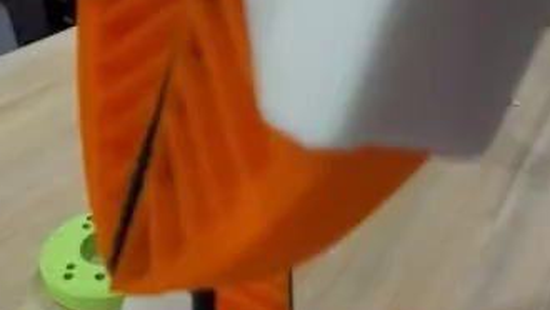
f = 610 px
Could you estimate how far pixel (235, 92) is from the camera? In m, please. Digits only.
0.102

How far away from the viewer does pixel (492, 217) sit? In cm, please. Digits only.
46.5

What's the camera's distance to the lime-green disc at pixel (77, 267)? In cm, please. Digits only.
38.1

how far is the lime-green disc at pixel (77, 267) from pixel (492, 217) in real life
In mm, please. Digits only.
306

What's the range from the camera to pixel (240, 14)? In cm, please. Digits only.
10.0

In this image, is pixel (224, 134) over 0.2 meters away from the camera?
No.

